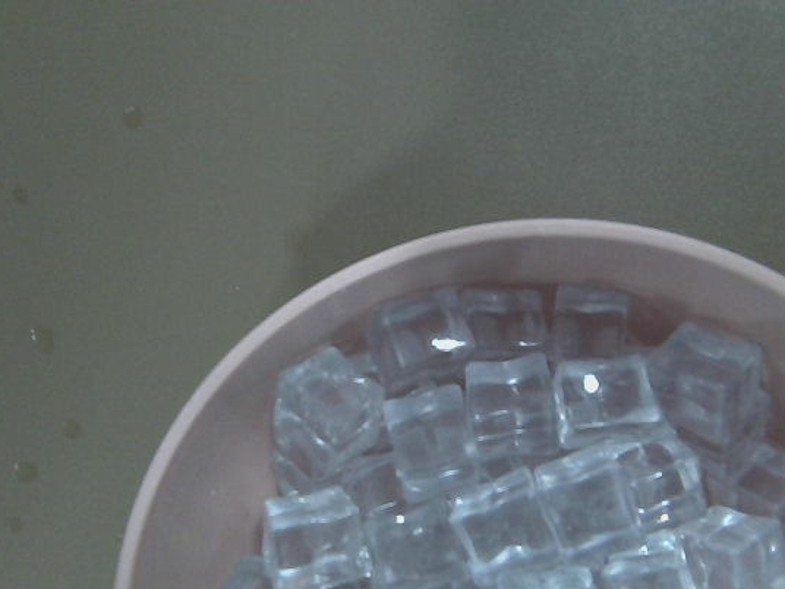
### the ice near [312, 541] how wide
Give it in centimetres. Just the number.
3

